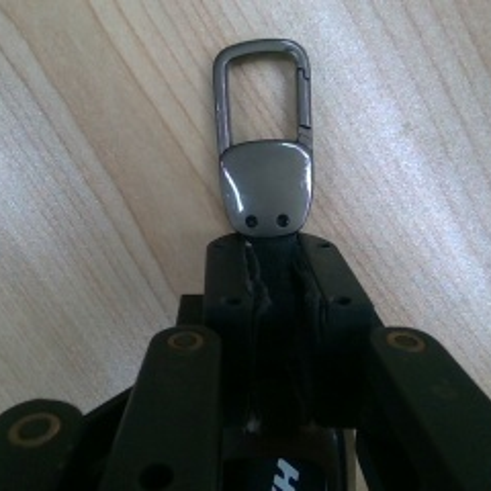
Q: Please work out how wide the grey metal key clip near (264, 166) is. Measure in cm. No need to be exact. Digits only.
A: 2
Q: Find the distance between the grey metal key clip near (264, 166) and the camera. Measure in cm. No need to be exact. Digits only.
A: 8
